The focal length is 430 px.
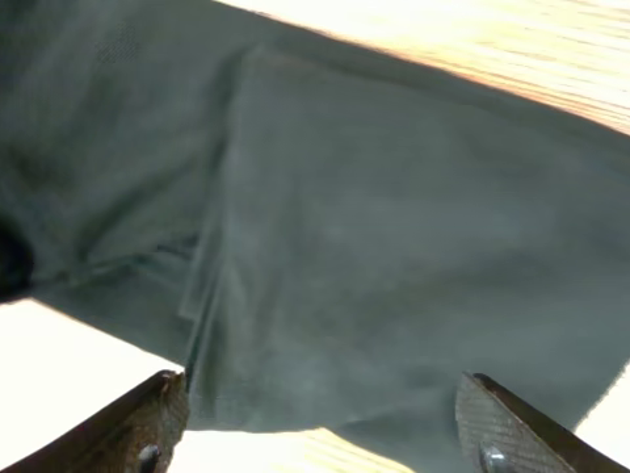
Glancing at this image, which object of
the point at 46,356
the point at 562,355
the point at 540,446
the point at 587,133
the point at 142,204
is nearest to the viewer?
the point at 540,446

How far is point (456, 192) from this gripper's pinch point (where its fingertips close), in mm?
99

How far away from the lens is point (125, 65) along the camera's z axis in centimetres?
18.0

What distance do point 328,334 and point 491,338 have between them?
70 mm

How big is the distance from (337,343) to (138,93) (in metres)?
0.14

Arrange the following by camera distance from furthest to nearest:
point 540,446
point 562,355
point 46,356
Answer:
point 46,356 → point 562,355 → point 540,446

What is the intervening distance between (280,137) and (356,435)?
0.15 m

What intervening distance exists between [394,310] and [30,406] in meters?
0.24

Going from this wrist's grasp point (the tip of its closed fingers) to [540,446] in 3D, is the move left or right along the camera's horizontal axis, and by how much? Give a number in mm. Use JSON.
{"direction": "right", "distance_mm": 32}

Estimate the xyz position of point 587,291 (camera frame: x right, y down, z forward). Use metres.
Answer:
(0.104, 0.021, 0.160)

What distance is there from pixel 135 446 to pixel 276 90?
13.4cm

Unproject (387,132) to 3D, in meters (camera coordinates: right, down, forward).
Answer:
(0.028, -0.040, 0.161)

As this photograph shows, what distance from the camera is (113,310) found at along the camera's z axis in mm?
223

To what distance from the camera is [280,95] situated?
0.550 feet

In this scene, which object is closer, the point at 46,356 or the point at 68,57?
the point at 68,57

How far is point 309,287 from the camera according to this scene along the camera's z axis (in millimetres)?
190

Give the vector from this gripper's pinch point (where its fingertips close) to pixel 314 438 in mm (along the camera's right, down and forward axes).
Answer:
(-2, 68, 121)

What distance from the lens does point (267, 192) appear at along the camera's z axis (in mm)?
181

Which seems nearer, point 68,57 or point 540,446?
point 540,446

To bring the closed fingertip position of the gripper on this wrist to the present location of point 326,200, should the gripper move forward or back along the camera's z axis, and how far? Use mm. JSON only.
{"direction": "forward", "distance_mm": 81}

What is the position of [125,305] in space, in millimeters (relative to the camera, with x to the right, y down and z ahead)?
(-97, 35, 220)

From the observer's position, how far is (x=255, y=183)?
181 mm

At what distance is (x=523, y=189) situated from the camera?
6.10 inches

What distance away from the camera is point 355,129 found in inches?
6.46

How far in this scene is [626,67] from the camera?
135 millimetres

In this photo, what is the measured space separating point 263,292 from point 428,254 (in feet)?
0.25

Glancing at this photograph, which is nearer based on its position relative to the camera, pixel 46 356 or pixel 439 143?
pixel 439 143
